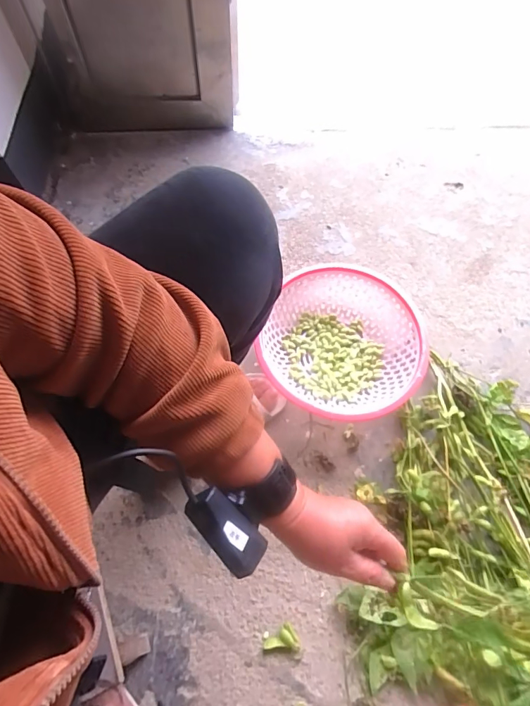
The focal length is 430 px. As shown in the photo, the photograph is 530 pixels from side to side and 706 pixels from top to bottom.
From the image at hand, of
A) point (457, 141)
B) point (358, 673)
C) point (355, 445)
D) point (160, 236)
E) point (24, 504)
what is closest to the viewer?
point (24, 504)

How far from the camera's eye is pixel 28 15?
2.446 feet

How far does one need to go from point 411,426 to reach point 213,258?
1.637 feet

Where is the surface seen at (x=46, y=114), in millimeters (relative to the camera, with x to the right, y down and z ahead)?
(-511, -560, 955)

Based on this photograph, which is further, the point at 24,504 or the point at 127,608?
the point at 127,608

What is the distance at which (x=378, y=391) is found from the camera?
766mm

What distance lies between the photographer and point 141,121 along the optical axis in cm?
104.0

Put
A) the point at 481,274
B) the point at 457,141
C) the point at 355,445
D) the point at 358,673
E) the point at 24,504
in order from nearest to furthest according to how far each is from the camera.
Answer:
the point at 24,504 < the point at 358,673 < the point at 355,445 < the point at 481,274 < the point at 457,141

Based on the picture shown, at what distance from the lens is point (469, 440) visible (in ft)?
2.416

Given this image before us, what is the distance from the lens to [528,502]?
2.272ft

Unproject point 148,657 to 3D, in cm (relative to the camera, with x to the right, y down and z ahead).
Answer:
(-16.3, 42.0, 62.8)

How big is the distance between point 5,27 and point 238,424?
86.3 centimetres

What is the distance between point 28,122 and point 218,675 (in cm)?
114.5

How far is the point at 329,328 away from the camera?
81.5cm

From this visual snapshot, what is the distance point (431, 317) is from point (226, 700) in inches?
27.32

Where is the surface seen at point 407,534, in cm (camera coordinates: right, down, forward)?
(21.4, 27.1, 68.2)

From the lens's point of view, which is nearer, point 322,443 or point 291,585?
point 291,585

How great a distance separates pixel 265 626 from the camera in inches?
25.51

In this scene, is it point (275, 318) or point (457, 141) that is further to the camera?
point (457, 141)

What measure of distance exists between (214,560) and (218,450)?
40.2cm

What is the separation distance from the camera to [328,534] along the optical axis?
387 mm

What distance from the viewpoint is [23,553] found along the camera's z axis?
19.3 cm

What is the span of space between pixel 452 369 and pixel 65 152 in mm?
985
